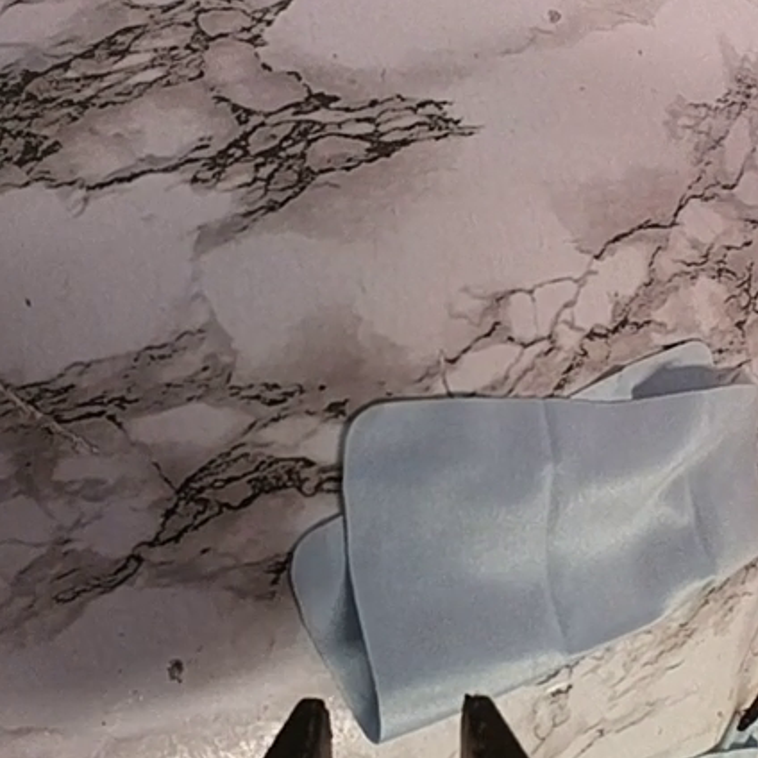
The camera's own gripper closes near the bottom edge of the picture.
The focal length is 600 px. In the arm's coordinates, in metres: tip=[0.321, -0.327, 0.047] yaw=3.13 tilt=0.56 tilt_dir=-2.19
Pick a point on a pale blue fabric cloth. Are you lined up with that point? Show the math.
Pale blue fabric cloth: pixel (512, 535)
Going straight down, the gripper lands at: (341, 652)
Offset right in the image ≈ 0.042 m
Offset up in the image ≈ 0.023 m
Image right, in the arm's axes = (cos(yaw), sin(yaw)) = (cos(3.13), sin(3.13)) = (-1.000, 0.012)
Image up, in the arm's axes = (-sin(yaw), cos(yaw)) = (-0.012, -1.000)
Move = offset right × image right + offset up × image up = 0.042 × (-1.000, 0.012) + 0.023 × (-0.012, -1.000) = (-0.042, -0.022) m
Goal = tip + move = (0.321, -0.327) + (-0.042, -0.022) = (0.279, -0.349) m
Length of the move = √((-0.042)² + (-0.022)²) = 0.047 m
Lined up (within 0.02 m)? 0.047 ≥ 0.02, so no
